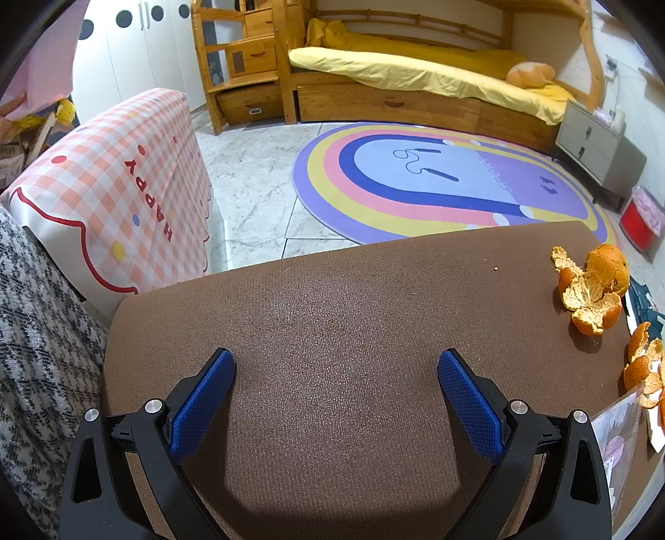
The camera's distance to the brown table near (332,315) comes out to 12.5 cm.
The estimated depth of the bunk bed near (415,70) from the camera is 82.7 cm.
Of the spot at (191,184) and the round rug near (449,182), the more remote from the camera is the round rug near (449,182).
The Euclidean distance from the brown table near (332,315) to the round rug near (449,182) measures 79.1 cm.
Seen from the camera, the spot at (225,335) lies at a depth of 11.9 cm.
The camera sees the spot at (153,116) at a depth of 23.6 cm.
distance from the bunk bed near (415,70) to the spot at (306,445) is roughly 132.2 cm
